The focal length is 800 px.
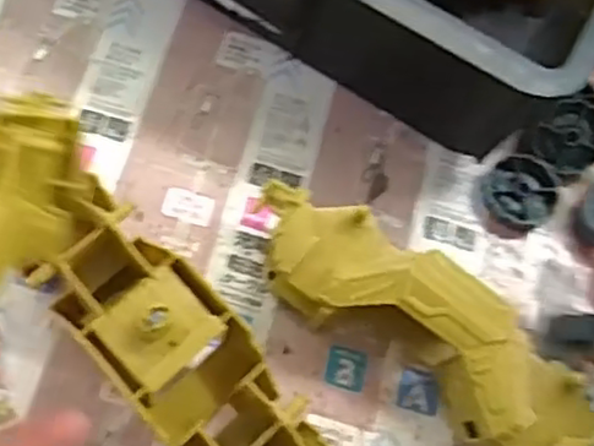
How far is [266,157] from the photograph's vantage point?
0.428 m

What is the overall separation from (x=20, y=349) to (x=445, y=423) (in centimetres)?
20.1

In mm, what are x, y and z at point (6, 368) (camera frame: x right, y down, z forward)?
(-135, 68, 366)

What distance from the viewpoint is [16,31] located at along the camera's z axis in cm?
42.1

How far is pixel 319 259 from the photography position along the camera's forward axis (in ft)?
1.162

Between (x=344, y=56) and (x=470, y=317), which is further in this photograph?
(x=344, y=56)

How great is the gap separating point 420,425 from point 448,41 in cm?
17.7

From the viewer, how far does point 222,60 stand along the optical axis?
44.0 cm

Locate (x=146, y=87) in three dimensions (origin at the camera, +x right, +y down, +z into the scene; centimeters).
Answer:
(-8.2, -7.4, 42.9)

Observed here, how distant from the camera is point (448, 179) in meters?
0.442

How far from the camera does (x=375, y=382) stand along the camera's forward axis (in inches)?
15.52

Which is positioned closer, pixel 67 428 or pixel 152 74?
pixel 67 428

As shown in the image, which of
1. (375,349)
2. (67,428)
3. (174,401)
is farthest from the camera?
(375,349)

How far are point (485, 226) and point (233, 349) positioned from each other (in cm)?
15.7

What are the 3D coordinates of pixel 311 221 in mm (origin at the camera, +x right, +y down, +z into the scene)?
(6, -1, 359)

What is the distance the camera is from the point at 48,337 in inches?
14.63

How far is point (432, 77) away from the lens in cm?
42.7

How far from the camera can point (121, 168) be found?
1.332 feet

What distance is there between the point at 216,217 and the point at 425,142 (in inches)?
4.86

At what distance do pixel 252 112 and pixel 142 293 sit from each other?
5.34 inches

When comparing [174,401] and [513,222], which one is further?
[513,222]

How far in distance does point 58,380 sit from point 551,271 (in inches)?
10.03

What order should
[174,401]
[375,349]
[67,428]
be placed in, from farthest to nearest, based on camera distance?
[375,349] → [174,401] → [67,428]
